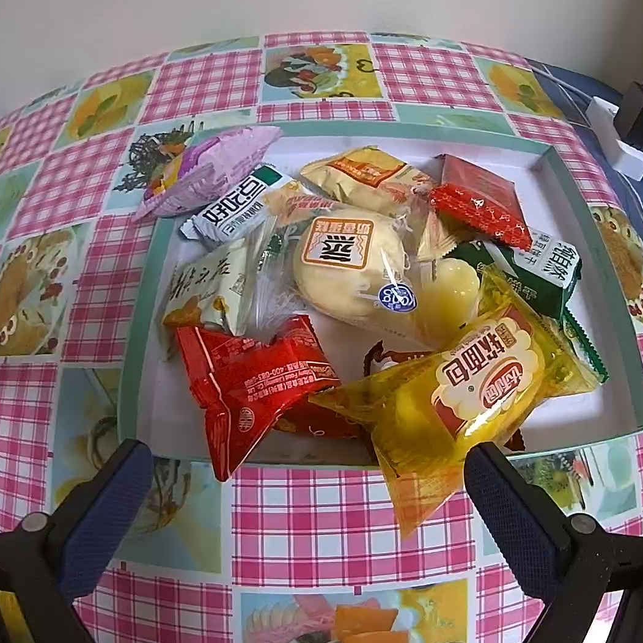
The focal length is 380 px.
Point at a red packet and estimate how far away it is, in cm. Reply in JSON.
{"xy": [257, 384], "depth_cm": 14.1}
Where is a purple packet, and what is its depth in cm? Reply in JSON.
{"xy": [208, 170], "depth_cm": 17.9}
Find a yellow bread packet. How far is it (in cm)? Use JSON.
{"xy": [477, 390], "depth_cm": 11.3}
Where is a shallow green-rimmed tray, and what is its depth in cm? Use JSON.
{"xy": [599, 244], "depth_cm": 18.9}
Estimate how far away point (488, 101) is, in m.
0.291
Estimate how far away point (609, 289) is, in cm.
18.0
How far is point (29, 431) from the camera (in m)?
0.185
